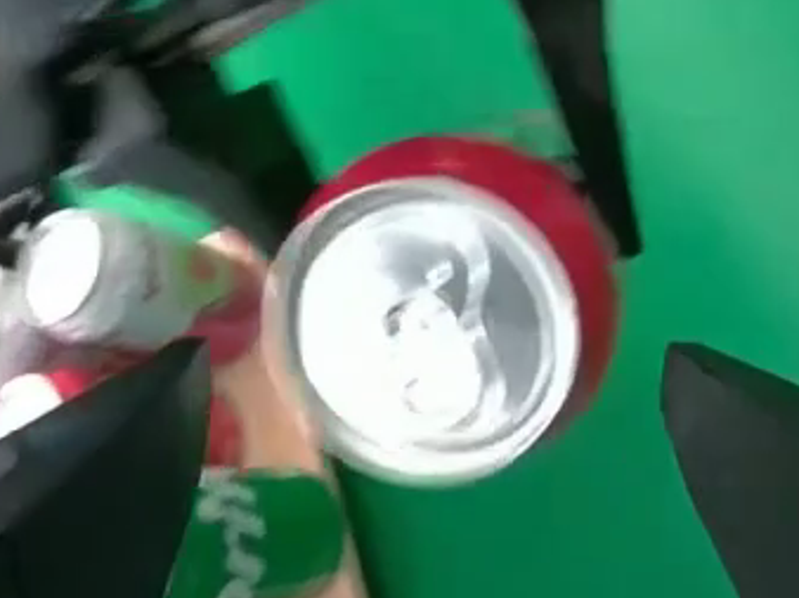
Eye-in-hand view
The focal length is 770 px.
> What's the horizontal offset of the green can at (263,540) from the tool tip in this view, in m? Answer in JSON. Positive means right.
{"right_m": -0.054}
